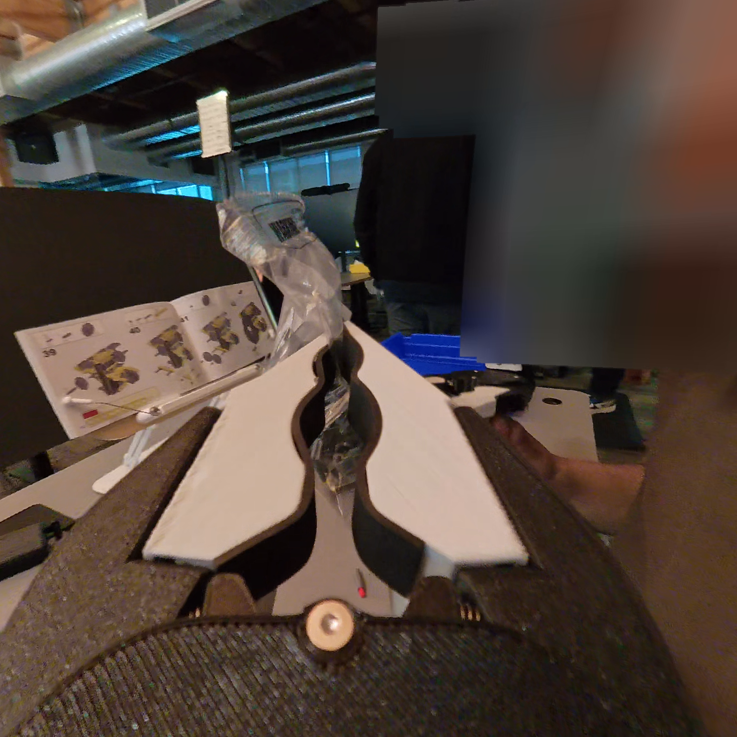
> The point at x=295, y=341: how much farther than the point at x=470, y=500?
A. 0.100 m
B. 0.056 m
B
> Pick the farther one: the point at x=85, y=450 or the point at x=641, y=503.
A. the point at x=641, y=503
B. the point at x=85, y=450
B
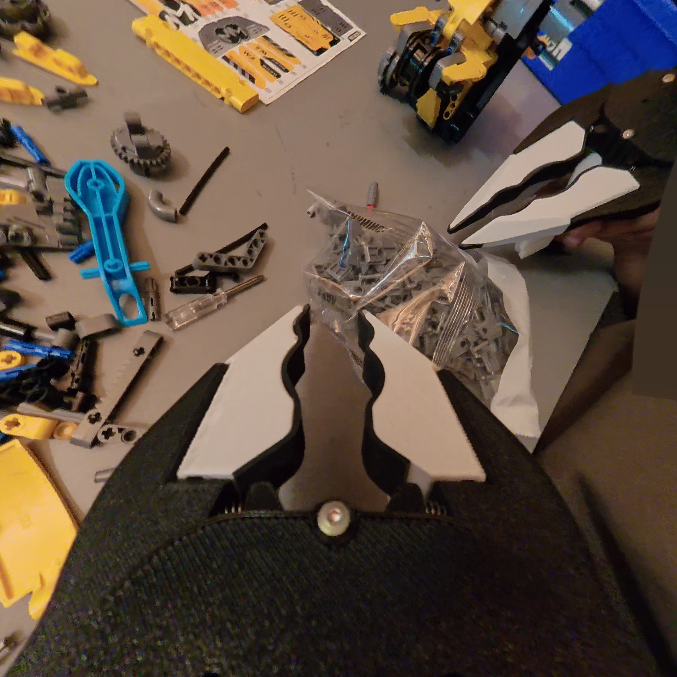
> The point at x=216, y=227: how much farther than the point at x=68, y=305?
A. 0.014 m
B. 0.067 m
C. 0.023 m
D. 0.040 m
D
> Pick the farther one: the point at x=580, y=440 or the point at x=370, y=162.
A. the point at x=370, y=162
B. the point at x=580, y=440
A
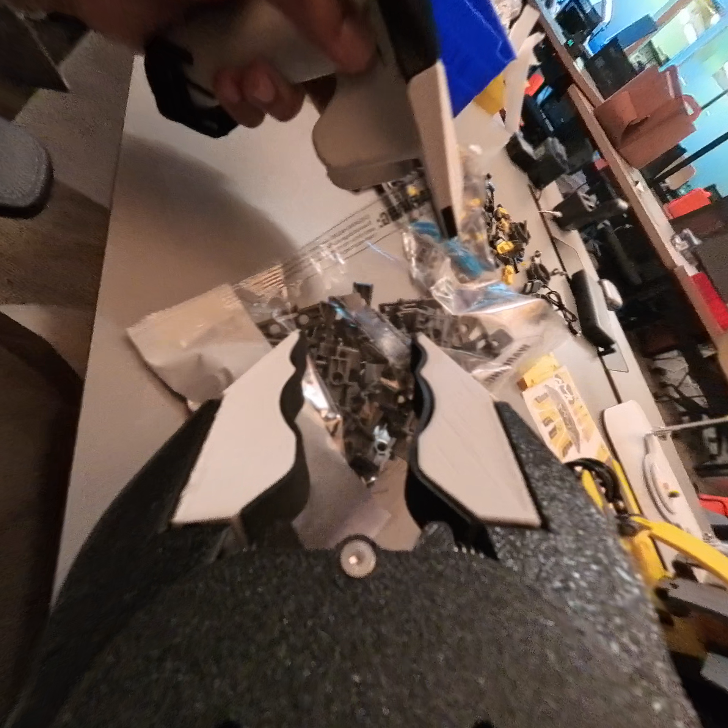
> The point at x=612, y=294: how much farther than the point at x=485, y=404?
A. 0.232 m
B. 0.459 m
B
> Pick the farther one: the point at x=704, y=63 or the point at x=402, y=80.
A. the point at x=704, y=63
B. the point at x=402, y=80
A
